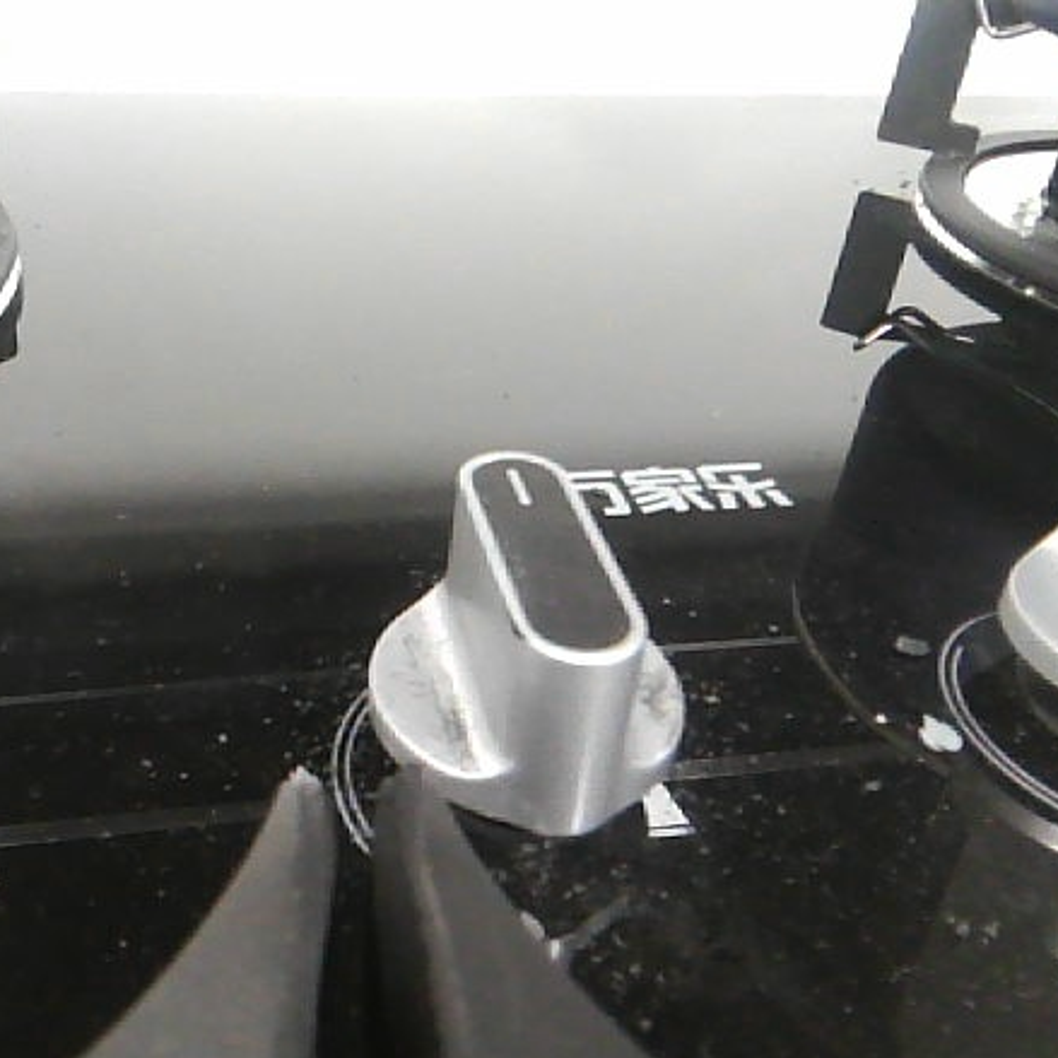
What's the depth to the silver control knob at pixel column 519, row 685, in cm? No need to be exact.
14 cm
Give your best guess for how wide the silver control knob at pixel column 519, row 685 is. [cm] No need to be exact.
4 cm
